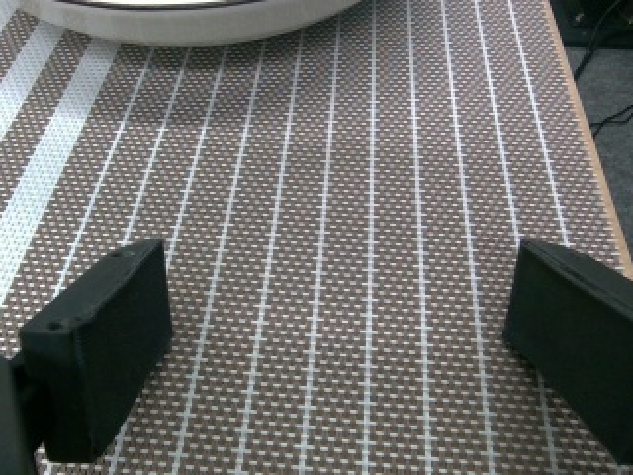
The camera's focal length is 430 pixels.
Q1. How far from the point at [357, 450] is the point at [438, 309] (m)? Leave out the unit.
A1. 0.037

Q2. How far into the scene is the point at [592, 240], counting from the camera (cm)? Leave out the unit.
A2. 11.5

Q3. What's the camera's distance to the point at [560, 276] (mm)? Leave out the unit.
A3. 73

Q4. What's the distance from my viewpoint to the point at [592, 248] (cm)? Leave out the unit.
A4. 11.3

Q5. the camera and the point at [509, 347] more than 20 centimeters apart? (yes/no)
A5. no

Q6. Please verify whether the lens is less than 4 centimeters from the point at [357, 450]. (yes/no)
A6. no

